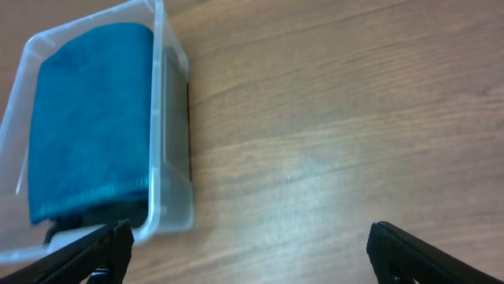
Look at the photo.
* **TCP to the denim seen at <88, 151> along tool axis (inches):** 9.6
* **sideways alignment to the denim seen at <88, 151> (inches; use signs: + is right):** -9.0
